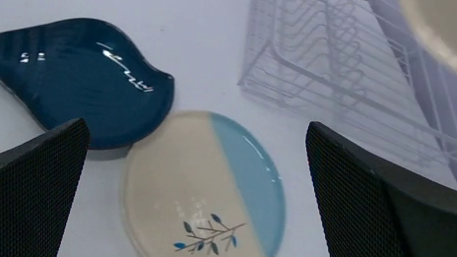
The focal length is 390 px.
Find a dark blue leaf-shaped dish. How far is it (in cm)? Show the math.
Location: (75, 68)
Endpoints: (27, 29), (145, 135)
Size in pixels = √((145 − 27)² + (135 − 29)²) = 159 px
Real size ≈ 17.3 cm
Distance from the camera = focal length × real size / size in pixels = 390 × 17.3 / 159 = 42.4 cm
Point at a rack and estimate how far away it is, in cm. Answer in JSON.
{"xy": [333, 54], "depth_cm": 68.2}
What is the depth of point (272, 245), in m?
0.449
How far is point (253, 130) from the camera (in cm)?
52.4
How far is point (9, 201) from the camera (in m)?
0.093
